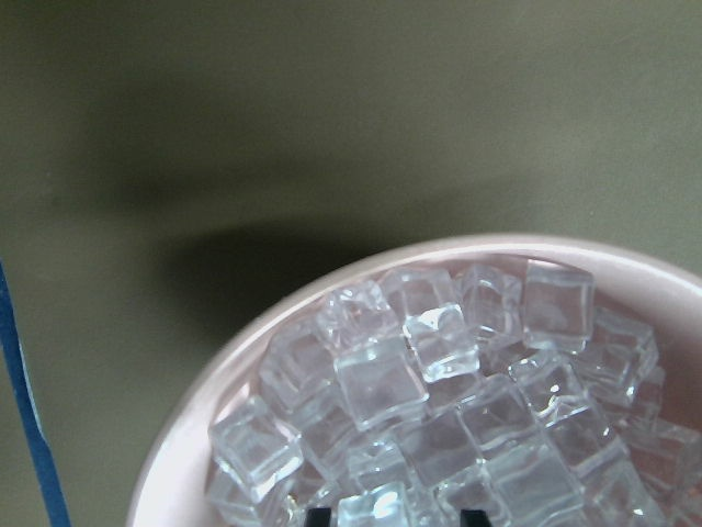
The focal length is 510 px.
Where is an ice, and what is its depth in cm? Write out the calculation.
Position in the image: (556, 318)
Edge pixels: (556, 348), (560, 266)
Apparent size = sqrt((560 - 556)^2 + (348 - 266)^2) = 82 px
True size: about 2.8 cm
Depth = focal length * true size / apparent size = 510 * 2.8 / 82 = 17.4 cm
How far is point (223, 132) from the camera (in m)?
0.213
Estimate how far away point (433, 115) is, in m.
0.211
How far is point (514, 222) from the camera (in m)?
0.217
